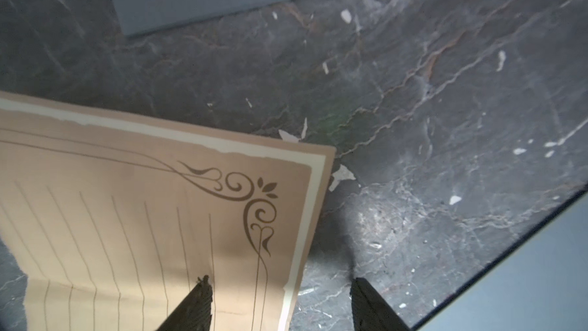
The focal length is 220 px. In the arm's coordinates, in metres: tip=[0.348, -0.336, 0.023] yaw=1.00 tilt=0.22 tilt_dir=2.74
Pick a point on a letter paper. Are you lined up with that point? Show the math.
Letter paper: pixel (136, 220)
Going straight down, the gripper lands at: (281, 286)
Offset right in the picture ≈ -0.060 m
Offset up in the picture ≈ 0.030 m
Picture right, in the arm's axes = (cos(yaw), sin(yaw)) = (cos(1.00), sin(1.00)) = (0.540, 0.841)
Picture up, in the arm's axes = (-sin(yaw), cos(yaw)) = (-0.841, 0.540)
Move = offset right × picture right + offset up × picture up = -0.060 × (0.540, 0.841) + 0.030 × (-0.841, 0.540) = (-0.058, -0.034) m
Goal = tip + move = (0.348, -0.336) + (-0.058, -0.034) = (0.290, -0.370) m
Distance to move = √((-0.058)² + (-0.034)²) = 0.067 m
Lined up (within 0.02 m)? 0.067 ≥ 0.02, so no
